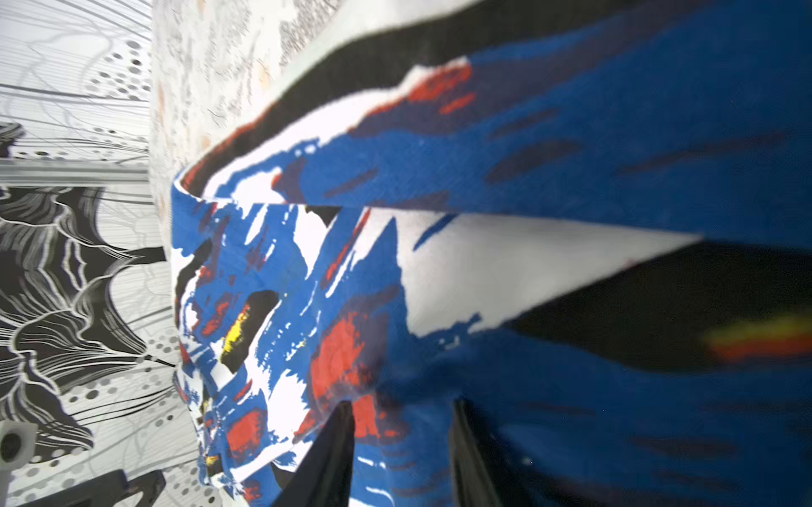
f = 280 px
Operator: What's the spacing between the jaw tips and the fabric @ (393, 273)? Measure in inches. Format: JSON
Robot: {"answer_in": 1.8}
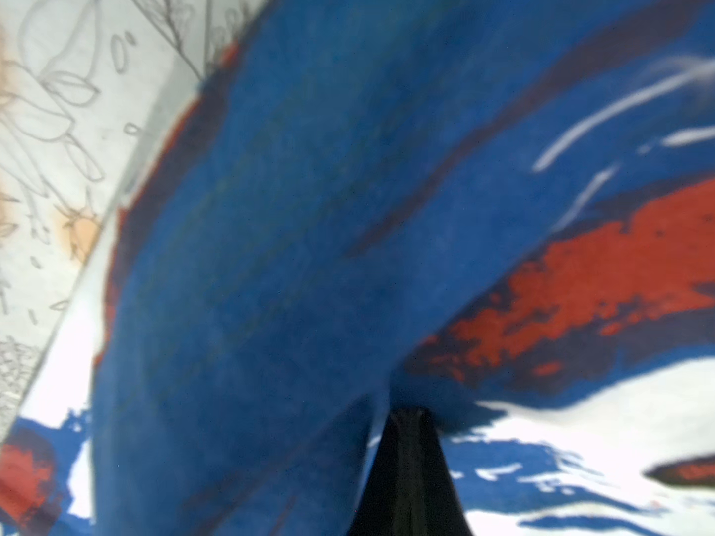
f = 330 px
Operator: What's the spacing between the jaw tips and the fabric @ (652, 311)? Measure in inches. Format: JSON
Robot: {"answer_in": 2.6}
